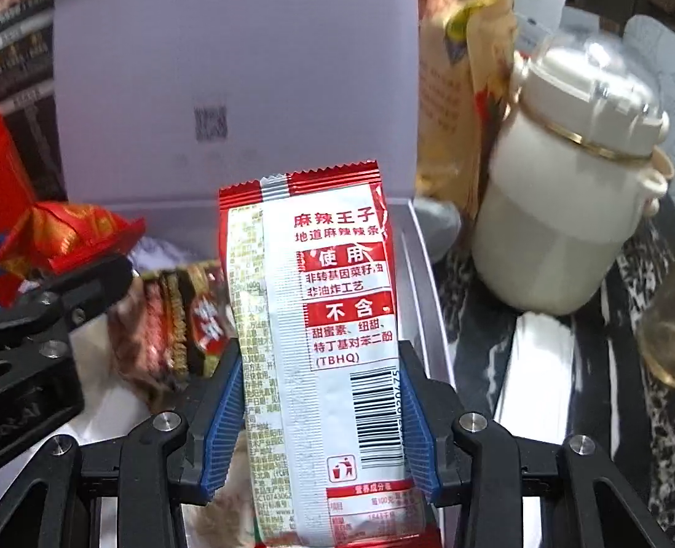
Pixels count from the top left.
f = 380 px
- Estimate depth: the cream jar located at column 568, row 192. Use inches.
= 5.9
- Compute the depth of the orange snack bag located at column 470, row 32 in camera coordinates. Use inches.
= 5.9
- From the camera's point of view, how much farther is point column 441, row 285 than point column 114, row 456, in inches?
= 6.7
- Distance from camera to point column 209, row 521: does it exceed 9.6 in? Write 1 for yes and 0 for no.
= 0
